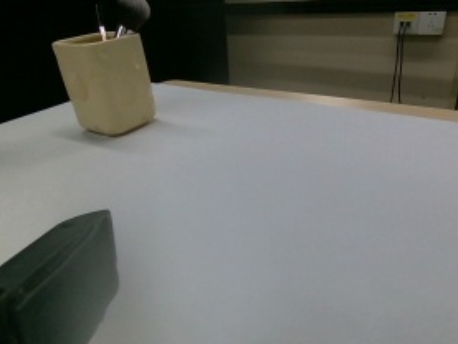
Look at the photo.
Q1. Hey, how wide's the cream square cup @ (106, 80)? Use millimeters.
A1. 97

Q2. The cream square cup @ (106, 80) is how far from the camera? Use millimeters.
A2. 406

